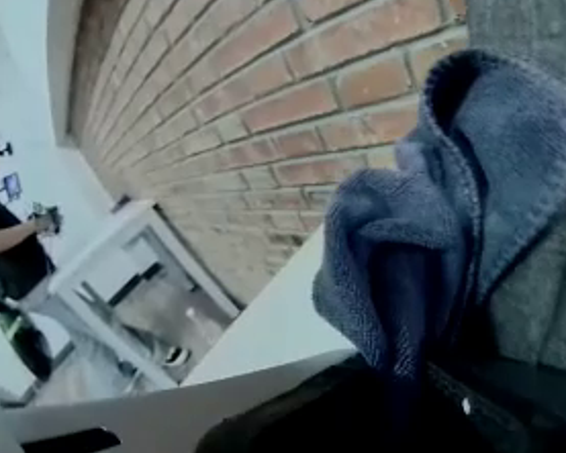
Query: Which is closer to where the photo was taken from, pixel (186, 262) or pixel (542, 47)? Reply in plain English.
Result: Comparing how far pixel (186, 262) and pixel (542, 47) are from the camera, the nearer is pixel (542, 47).
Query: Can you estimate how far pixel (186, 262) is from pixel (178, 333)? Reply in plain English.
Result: The distance from pixel (178, 333) to pixel (186, 262) is 0.65 m.
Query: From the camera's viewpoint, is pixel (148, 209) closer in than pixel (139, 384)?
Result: yes
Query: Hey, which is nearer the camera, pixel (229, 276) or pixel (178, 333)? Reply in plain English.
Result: The nearer to the camera, of pixel (229, 276) and pixel (178, 333), is pixel (229, 276).
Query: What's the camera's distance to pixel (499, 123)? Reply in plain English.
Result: In camera coordinates, pixel (499, 123) has a depth of 0.08 m.
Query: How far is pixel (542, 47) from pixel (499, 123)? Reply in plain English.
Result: Going straight from pixel (542, 47) to pixel (499, 123) covers 0.03 m.
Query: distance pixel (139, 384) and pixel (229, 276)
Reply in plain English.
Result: The segment joining pixel (139, 384) and pixel (229, 276) has a length of 1.00 m.
